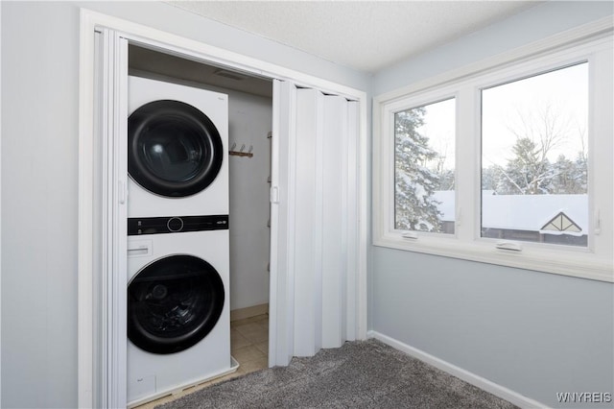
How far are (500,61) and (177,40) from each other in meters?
1.95

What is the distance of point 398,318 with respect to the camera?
8.45 ft

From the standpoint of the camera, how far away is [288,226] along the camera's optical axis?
226cm

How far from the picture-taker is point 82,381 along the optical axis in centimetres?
159

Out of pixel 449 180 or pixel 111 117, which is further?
pixel 449 180

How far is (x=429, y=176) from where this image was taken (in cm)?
246

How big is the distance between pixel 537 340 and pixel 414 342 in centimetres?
86

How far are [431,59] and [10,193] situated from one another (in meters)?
2.66

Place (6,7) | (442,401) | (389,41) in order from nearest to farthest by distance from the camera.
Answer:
(6,7), (442,401), (389,41)

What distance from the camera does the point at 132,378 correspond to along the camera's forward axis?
1.85 metres

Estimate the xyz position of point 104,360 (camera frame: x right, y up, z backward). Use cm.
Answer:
(-106, -81, -165)

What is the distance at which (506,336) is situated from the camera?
1923 millimetres

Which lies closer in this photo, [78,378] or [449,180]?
[78,378]

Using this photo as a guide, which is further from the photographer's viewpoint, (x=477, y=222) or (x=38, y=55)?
(x=477, y=222)

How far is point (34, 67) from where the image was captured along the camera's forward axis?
1498 millimetres

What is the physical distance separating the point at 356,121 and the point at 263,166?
122 centimetres

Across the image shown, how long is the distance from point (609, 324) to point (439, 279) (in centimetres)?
90

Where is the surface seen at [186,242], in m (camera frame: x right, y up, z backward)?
(-0.78, -0.25, -2.05)

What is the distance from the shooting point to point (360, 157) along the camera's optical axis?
2.70 meters

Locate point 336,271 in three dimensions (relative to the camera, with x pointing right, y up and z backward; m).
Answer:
(0.24, -0.54, -2.54)

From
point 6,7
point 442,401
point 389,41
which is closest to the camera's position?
point 6,7

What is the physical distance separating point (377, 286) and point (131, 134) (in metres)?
2.18

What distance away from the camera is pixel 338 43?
88.6 inches
